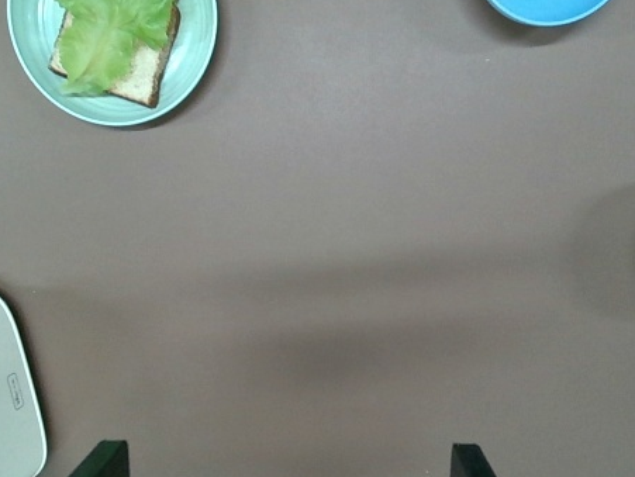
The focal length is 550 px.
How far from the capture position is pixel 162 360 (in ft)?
1.918

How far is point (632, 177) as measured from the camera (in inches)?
20.48

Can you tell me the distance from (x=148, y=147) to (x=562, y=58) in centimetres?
40.8

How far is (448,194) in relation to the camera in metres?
0.536

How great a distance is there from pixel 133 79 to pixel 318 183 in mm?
202

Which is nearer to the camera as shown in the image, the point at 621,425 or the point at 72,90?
the point at 72,90

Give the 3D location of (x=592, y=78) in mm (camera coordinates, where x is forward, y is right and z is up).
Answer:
(509, 258, 151)

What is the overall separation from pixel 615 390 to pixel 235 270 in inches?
16.20

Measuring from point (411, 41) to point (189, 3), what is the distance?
0.700ft

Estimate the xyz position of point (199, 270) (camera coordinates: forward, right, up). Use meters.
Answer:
(0.564, -0.122, -0.033)

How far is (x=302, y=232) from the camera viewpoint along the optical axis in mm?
551

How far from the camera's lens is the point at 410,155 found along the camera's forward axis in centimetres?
53.3

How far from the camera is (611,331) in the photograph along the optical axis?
1.785 ft

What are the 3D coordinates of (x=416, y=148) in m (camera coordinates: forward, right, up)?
(0.531, 0.096, 0.088)

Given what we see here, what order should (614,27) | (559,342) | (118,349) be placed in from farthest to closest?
(118,349) → (559,342) → (614,27)

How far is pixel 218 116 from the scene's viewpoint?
54.1 centimetres

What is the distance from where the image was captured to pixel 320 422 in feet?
1.912

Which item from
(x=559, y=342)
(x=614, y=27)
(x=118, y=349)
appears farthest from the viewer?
(x=118, y=349)

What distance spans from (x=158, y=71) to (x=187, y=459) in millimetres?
413

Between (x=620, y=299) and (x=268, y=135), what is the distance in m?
0.388

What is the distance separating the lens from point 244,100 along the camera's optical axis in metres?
0.537

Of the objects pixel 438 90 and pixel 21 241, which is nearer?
pixel 438 90

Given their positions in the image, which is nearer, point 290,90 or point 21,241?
point 290,90
